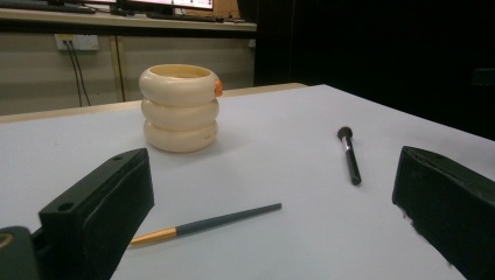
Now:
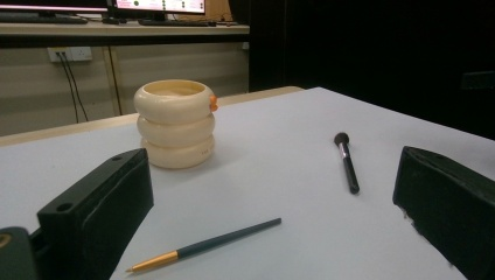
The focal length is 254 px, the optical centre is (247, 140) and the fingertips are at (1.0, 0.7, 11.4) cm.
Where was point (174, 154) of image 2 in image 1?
[177, 137]
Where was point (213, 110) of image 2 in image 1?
[217, 95]
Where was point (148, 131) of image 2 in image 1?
[152, 112]
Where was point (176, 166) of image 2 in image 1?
[179, 149]
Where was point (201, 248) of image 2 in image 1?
[199, 227]
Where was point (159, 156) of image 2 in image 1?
[161, 139]
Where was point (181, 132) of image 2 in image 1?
[185, 115]
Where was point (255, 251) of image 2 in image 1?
[254, 233]
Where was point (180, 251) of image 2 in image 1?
[179, 228]
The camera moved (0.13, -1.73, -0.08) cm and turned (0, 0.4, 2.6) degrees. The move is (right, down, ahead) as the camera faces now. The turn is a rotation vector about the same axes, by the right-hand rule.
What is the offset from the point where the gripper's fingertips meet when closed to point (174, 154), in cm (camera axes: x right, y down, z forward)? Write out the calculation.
Match in image 1: (177, 137)
Lens distortion: small
Without the rotation = (177, 137) rotated by (0, -0.4, -2.6) degrees = (175, 140)
Shift in y = 140 - 154 = -14 px
Pixels from centre = 140 - 140 = 0 px
Depth = (focal length * move down - pixels from centre * move ahead) / shift = (254 * (-1.73) - 0 * (-0.08)) / (-14) = (-439.42 - 0) / (-14) = -439.42 / (-14) = 31.4 cm
Right of the camera = (x - centre x) * depth / focal length = (174 - 247) * 31.4 / 254 = -9.0 cm
Down from the camera = (y - centre y) * depth / focal length = (154 - 140) * 31.4 / 254 = 1.7 cm
Offset = (right, down, depth) - fingertips = (-9.0, 1.7, 31.4) - (1.0, 0.7, 11.4) = (-10.0, 1.0, 20.0) cm
Between the fingers? no
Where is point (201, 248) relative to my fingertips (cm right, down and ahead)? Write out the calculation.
Match in image 1: (199, 227)
Lens distortion: small
Without the rotation = (199, 227) rotated by (0, -0.4, -2.6) degrees = (201, 229)
Shift in y = 229 - 248 = -19 px
Pixels from centre = 229 - 140 = 89 px
Depth = (focal length * move down - pixels from centre * move ahead) / shift = (254 * (-1.73) - 89 * (-0.08)) / (-19) = (-439.42 - (-7.12)) / (-19) = -432.3 / (-19) = 22.8 cm
Right of the camera ≈ -4.2 cm
Down from the camera ≈ 9.8 cm
Offset = (right, down, depth) - fingertips = (-4.2, 9.8, 22.8) - (1.0, 0.7, 11.4) = (-5.2, 9.1, 11.4) cm
Between the fingers? no
